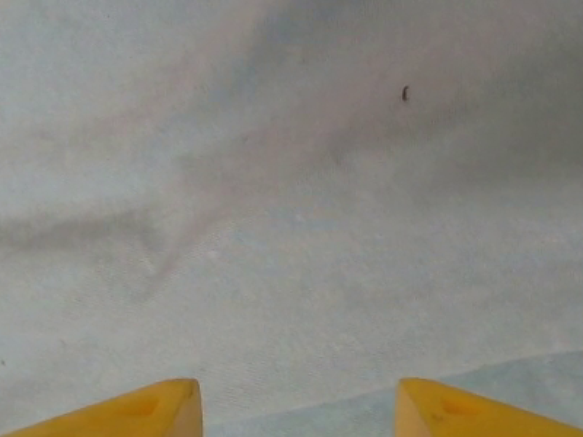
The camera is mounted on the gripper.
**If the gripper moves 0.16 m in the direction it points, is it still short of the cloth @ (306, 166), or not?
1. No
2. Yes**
1

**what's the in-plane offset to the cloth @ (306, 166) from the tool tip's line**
0.002 m to the right; 0.011 m up.

